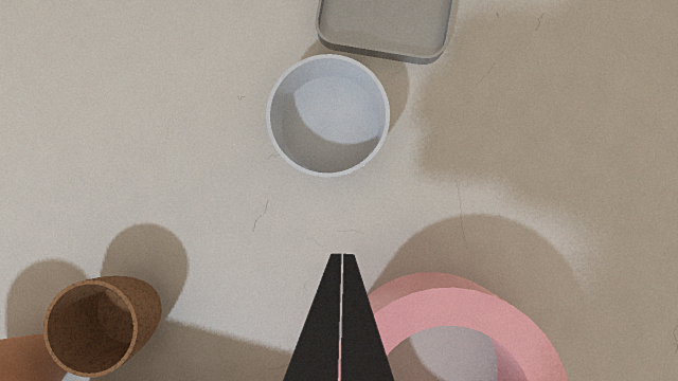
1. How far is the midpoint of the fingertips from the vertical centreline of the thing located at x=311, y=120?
3 inches
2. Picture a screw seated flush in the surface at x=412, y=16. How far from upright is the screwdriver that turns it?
0 deg
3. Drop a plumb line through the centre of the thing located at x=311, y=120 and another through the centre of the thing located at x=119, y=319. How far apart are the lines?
6 inches
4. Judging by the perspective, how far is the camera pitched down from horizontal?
87 deg
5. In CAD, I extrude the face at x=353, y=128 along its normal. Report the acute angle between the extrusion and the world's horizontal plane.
90 deg
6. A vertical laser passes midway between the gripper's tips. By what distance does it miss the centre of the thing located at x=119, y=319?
5 inches
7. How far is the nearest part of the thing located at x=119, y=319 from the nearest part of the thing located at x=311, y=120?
4 inches
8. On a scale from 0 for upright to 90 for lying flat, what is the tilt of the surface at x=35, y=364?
9 deg
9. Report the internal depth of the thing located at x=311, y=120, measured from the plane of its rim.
1 inch
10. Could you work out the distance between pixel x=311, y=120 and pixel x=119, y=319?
6 inches
